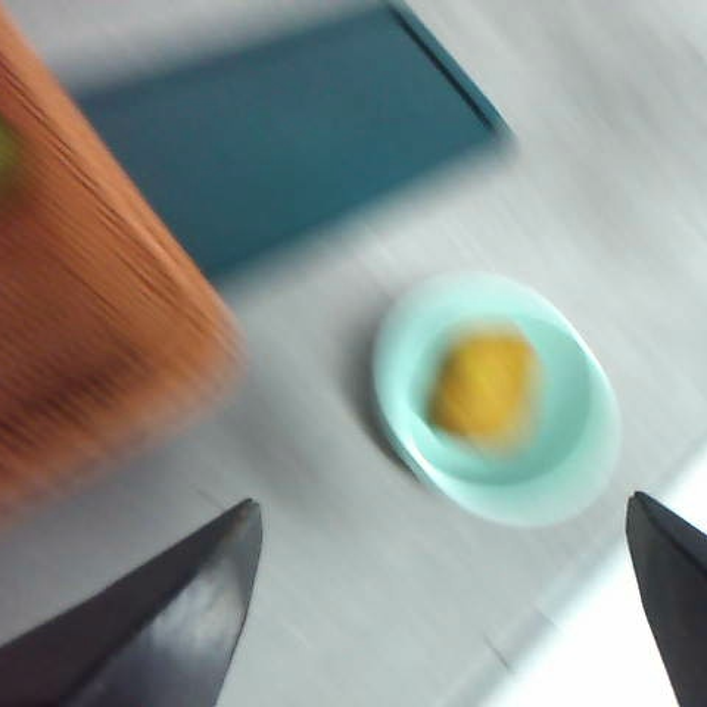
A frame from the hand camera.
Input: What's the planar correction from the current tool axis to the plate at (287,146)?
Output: Left: 0.098 metres / up: 0.047 metres.
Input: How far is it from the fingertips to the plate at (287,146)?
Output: About 0.339 metres.
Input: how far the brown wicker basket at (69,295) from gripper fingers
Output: About 0.277 metres.
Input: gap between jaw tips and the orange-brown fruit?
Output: About 0.213 metres.
